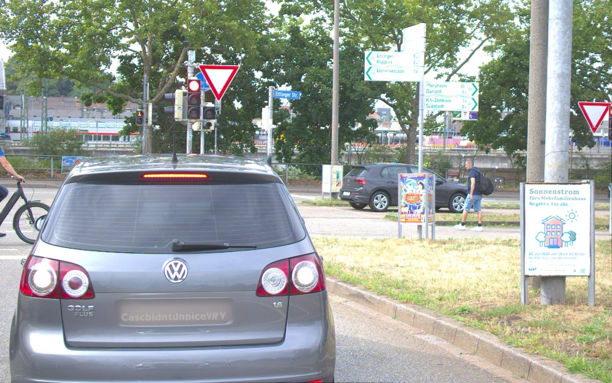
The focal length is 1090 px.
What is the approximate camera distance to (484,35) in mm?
51458

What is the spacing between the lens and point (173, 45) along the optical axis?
42.6 metres

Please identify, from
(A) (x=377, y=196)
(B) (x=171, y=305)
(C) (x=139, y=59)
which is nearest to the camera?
(B) (x=171, y=305)

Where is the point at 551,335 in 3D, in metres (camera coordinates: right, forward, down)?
(1.96, 8.62, 1.16)

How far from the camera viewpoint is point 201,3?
42.3 metres

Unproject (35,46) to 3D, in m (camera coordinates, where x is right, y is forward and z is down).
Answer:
(-10.60, 43.10, -5.53)

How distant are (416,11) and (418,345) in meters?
36.5

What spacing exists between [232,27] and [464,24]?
9.64m

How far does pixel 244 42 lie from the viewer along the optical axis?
141 feet

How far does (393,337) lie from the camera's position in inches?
374

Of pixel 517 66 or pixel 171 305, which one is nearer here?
pixel 171 305

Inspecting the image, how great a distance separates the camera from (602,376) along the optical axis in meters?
7.07

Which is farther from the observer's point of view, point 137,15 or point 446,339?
point 137,15

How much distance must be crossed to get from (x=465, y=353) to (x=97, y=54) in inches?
1400

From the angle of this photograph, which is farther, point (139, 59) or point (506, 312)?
point (139, 59)

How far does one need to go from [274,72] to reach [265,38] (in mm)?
3838

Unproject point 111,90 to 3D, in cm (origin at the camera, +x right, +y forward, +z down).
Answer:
(-828, 4690, -413)

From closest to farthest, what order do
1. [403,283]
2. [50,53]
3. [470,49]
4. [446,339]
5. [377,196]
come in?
[446,339]
[403,283]
[377,196]
[50,53]
[470,49]

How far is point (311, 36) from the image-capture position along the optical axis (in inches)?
1869

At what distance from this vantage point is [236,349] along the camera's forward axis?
539 centimetres

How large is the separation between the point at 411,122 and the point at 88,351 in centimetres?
4408

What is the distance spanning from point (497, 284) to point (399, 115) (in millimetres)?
38323

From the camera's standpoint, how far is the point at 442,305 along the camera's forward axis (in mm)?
10415
